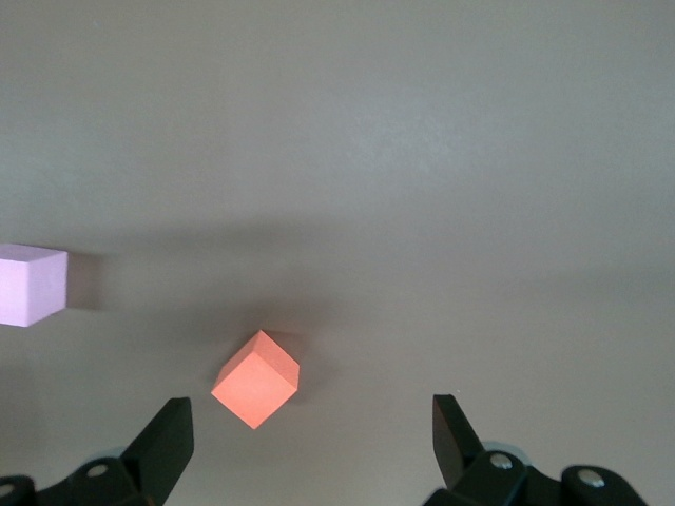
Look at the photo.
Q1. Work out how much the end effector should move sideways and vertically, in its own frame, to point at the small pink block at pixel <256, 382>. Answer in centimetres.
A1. 6.8 cm left, then 9.1 cm down

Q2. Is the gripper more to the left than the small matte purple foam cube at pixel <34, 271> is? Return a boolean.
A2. false

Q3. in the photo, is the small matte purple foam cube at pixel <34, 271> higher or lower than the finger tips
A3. higher

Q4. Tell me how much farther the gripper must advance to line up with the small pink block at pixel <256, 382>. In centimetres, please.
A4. around 22.4 cm

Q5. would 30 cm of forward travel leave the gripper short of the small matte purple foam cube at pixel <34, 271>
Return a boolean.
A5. false

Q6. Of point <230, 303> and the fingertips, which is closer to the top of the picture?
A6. point <230, 303>

